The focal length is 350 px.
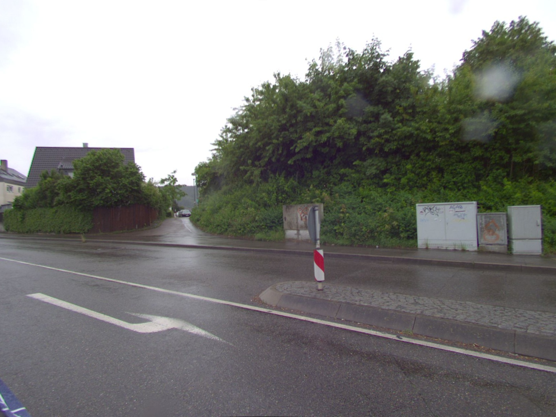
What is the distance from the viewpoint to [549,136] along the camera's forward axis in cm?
1307

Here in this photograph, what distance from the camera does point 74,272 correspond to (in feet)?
29.7

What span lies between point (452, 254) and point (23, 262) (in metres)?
14.3

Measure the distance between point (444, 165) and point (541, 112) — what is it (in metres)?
3.60

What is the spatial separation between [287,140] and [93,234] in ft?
47.8

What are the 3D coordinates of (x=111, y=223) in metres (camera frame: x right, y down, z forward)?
(-11.00, 0.98, 22.45)

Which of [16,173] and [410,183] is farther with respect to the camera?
[16,173]

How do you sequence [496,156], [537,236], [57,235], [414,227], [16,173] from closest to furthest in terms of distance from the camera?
1. [537,236]
2. [414,227]
3. [496,156]
4. [57,235]
5. [16,173]

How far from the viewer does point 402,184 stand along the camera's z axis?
50.3ft

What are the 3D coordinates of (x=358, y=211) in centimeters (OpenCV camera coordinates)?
(327, 13, 1425)

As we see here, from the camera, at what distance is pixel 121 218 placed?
22.7 meters

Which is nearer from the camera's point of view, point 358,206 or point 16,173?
point 358,206

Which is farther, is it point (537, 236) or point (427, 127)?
point (427, 127)

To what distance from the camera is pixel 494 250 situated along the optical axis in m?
11.1

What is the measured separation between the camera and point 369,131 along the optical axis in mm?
15769

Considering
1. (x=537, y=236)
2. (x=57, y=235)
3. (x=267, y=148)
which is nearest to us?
(x=537, y=236)

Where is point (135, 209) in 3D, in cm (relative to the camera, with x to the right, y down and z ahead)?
(-976, 9, 2336)

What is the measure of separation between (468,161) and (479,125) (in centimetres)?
154

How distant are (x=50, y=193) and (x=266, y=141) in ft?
54.5

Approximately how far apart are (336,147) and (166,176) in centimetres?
3435

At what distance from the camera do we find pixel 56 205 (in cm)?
2353

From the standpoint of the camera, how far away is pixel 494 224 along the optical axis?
36.3 ft

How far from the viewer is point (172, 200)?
158 ft
